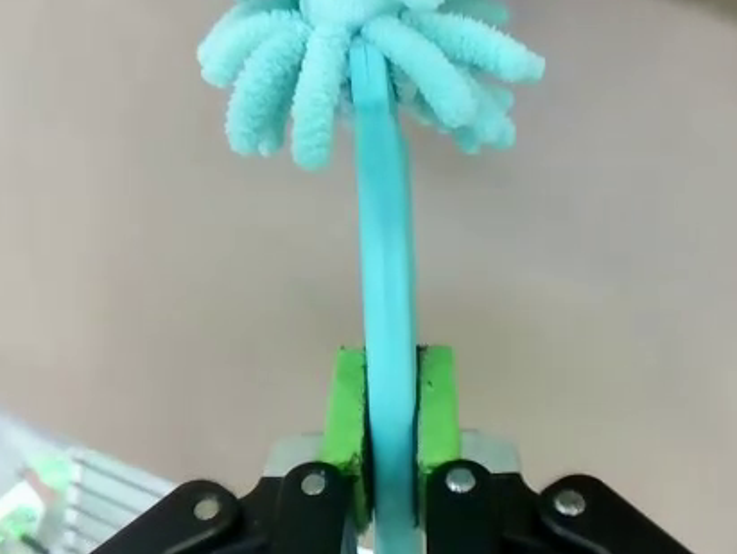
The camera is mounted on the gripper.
Q1. What's the camera depth reading for the surface at x=438, y=262?
A1. Roughly 39.4 cm.

Q2. What distance is the surface at x=79, y=223 from the camera at?
A2. Roughly 42.2 cm from the viewpoint.

Q3. Kindly provide the distance between the surface at x=79, y=223 and the surface at x=438, y=262.
A3. 24.8 cm or so.

Q4. Where along the depth axis is the surface at x=94, y=269, counting from the camera?
A4. Close to 42.5 cm.

Q5. What is the true 3D distance from the surface at x=0, y=431 to the surface at x=710, y=131?
A5. They're about 70.7 cm apart.

Q6. Which has the larger depth value, the surface at x=386, y=305 or the surface at x=710, y=131?
A6. The surface at x=710, y=131 is the more distant one.

Q7. What's the straight distance from the surface at x=386, y=305 over to the surface at x=122, y=511?
A7. Approximately 60.6 cm.

Q8. Quick one: depth of the surface at x=0, y=431?
A8. It's 60.7 cm away.

